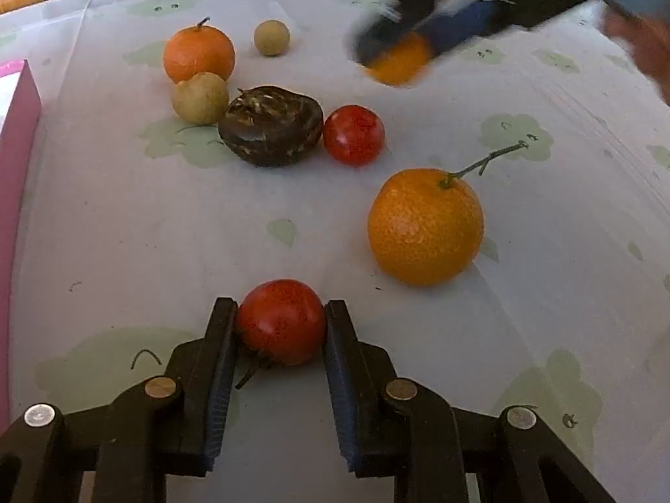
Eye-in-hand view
Pulling the pink-rimmed tray @ (0, 170) to centre it in the picture: is the leading edge its right or left side? Right
If this photo were flipped top to bottom, which half would the stem @ (450, 181) appear in, right or left? Right
Reading the photo left to right like a line of English text, do you come to the stem @ (450, 181) after or before the photo's centre? After
